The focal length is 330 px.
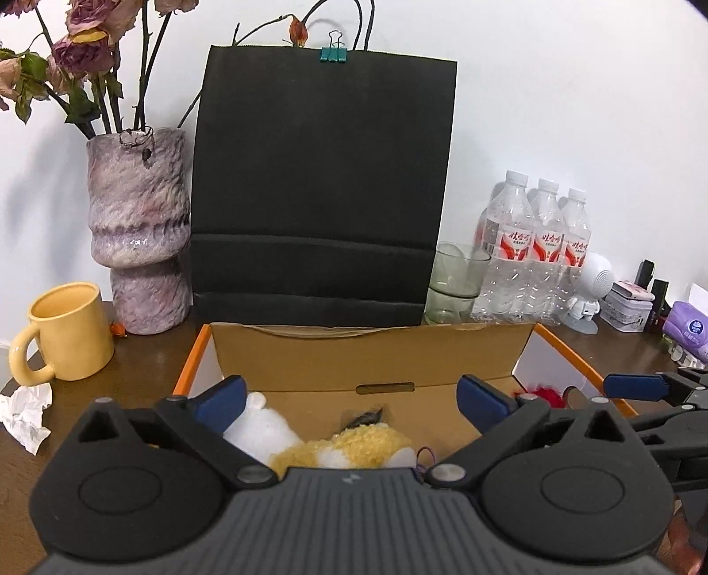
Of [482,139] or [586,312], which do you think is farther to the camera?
[586,312]

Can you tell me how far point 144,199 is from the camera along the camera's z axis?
0.285 m

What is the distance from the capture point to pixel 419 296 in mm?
360

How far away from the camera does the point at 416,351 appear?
0.306m

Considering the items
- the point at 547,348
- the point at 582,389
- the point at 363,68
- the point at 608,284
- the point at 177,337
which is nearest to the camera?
the point at 582,389

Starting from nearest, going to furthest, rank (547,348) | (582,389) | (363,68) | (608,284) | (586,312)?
(582,389), (363,68), (547,348), (608,284), (586,312)

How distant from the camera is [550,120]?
0.396 meters

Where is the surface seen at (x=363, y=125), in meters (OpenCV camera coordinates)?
(0.010, -0.165, 0.289)

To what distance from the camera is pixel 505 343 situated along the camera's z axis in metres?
0.324

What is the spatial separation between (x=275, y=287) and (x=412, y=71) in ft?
0.870

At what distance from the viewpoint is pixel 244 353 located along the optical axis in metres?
0.276

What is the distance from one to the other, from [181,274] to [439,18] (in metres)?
0.493

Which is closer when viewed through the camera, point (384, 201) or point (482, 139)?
point (384, 201)

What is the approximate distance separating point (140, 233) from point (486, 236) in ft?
1.445

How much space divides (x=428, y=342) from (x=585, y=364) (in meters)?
0.156

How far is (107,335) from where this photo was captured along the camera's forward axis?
0.970ft

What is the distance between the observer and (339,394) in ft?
1.006

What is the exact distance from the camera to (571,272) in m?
0.445

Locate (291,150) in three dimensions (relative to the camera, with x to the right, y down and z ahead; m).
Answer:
(-0.059, -0.141, 0.293)

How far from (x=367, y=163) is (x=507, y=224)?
22.5 centimetres

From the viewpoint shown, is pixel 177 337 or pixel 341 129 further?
pixel 177 337

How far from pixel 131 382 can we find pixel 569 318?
25.76 inches

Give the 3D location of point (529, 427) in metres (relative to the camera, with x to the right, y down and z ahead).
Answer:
(0.046, 0.034, 0.073)
